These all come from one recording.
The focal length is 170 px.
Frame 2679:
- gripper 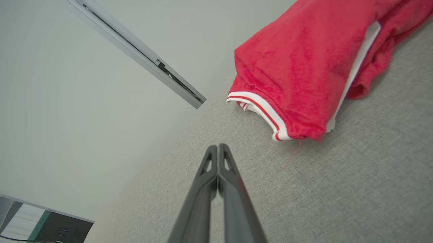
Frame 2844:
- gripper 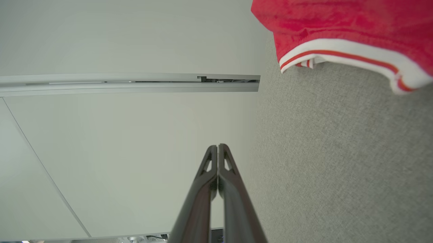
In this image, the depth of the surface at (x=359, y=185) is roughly 0.140 m.
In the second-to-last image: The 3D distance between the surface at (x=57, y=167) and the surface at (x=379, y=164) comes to 0.943 m.
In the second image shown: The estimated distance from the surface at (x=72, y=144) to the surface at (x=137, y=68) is 0.301 m.
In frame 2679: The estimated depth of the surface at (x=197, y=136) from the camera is 0.320 m.
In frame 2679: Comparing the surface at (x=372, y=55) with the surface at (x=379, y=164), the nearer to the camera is the surface at (x=379, y=164).
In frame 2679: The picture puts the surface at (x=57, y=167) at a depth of 0.647 m.
